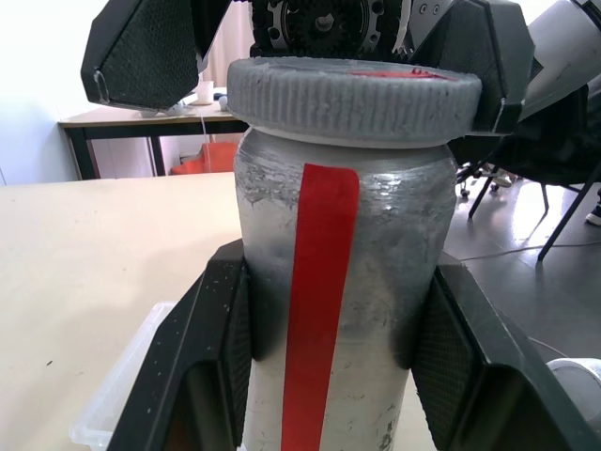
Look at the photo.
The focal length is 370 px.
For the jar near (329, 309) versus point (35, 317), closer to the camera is the jar near (329, 309).
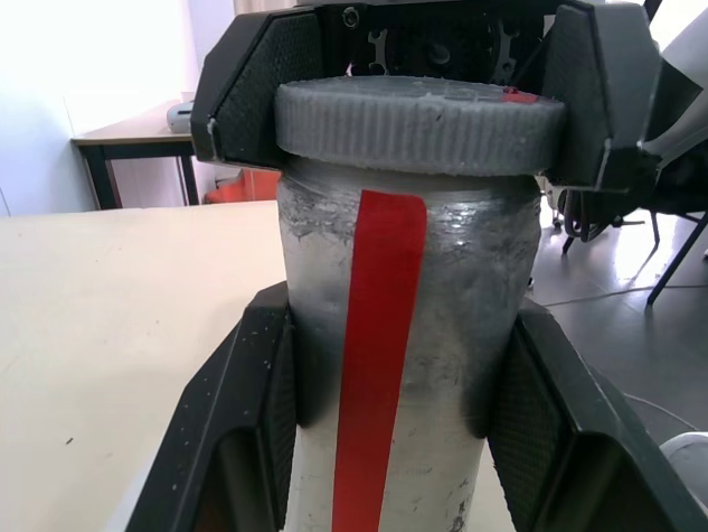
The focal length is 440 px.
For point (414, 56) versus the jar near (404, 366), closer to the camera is the jar near (404, 366).
